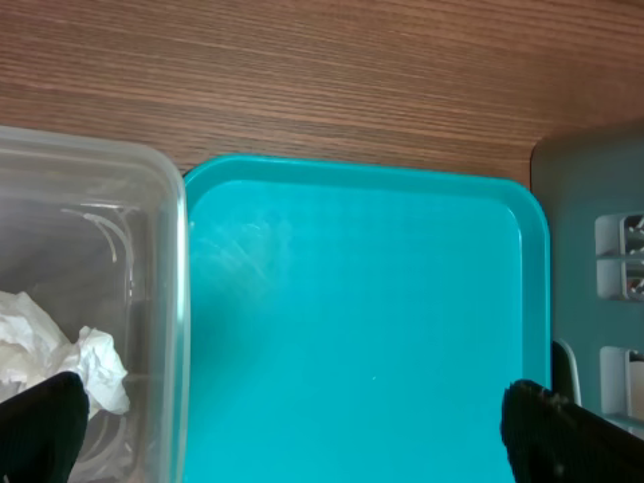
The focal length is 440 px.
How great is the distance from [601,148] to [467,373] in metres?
0.198

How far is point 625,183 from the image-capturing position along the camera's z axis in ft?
1.042

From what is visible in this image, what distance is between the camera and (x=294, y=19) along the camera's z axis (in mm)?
311

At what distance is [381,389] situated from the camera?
318 millimetres

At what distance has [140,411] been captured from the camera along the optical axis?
9.94 inches

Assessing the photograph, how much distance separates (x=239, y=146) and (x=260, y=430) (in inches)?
7.43

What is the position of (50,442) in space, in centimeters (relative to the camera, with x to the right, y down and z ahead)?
(-5.1, 3.8, 7.9)

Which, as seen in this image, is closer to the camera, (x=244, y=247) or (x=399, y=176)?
(x=244, y=247)

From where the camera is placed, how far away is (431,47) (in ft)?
1.166

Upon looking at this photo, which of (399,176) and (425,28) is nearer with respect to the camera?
(399,176)

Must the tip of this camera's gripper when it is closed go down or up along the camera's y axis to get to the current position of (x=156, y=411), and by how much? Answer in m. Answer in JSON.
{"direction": "down", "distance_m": 0.046}

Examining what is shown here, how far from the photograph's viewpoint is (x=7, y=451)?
67 millimetres

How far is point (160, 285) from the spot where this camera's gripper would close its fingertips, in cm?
11.1

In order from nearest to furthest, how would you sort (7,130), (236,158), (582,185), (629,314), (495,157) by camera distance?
(7,130)
(236,158)
(629,314)
(582,185)
(495,157)

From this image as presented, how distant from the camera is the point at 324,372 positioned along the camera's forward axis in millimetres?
302

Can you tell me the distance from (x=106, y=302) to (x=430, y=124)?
26.9 centimetres

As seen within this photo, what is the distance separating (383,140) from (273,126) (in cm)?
8.6

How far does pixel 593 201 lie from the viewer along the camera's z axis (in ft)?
1.108

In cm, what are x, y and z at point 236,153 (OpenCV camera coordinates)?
(-5.8, -5.9, 29.1)

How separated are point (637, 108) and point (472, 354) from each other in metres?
0.309

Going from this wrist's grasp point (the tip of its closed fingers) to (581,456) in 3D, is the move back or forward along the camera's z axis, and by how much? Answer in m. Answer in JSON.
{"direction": "back", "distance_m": 0.022}

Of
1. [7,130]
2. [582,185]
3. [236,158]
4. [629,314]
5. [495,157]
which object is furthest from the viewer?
[495,157]

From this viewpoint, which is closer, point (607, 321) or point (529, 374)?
point (607, 321)

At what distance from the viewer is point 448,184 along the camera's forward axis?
33.9 centimetres

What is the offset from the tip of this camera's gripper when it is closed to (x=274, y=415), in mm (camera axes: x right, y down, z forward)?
(-25, 82, 193)

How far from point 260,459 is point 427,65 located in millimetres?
318

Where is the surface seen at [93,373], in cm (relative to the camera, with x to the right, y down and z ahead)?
(-10.1, 5.8, 18.5)
